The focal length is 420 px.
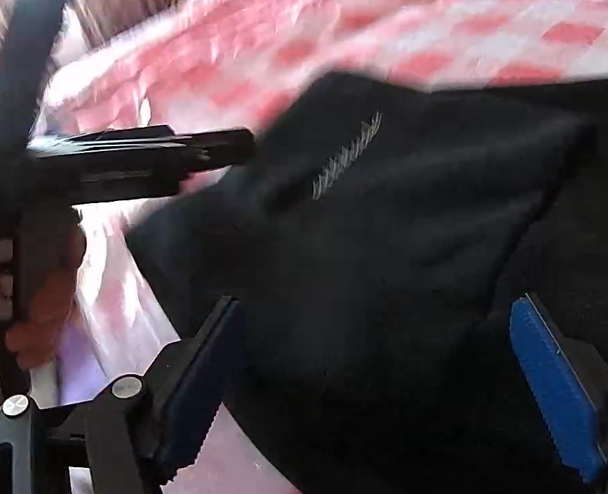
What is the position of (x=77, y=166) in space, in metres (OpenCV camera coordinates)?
(-0.098, -0.030, 0.161)

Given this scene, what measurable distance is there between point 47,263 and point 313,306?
0.138 metres

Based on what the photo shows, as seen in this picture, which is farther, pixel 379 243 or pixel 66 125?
pixel 66 125

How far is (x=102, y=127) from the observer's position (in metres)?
0.718

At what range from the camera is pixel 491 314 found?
0.523ft

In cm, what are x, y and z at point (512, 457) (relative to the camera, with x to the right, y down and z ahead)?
(6.7, 7.5, 11.9)

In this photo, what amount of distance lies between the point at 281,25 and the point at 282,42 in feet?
0.625

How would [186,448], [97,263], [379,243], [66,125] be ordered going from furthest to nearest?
[66,125] → [97,263] → [379,243] → [186,448]

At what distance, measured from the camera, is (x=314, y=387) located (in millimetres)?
179

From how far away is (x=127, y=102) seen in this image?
2.416ft

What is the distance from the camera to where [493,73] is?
31.3cm

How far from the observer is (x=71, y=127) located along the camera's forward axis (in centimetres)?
79.3

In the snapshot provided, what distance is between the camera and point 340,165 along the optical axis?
27.2 cm

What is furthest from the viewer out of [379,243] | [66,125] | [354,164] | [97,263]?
[66,125]

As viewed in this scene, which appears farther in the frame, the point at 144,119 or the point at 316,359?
the point at 144,119

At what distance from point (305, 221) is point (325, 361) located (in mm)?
96

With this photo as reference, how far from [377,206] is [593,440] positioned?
18.9 cm

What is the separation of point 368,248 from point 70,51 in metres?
4.439

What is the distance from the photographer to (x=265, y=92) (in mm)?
478

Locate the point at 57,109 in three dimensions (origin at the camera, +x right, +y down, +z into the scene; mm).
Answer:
(-654, -323, 926)

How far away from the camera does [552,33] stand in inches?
12.77

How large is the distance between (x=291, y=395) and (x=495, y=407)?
87mm

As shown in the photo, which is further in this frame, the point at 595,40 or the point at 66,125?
the point at 66,125
